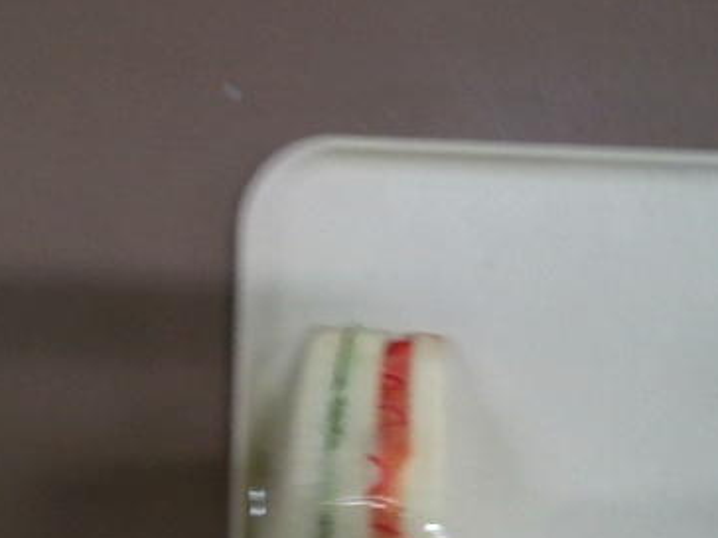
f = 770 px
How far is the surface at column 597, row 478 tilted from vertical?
90 degrees
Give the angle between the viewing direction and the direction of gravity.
3 degrees
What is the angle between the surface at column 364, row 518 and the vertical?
52 degrees
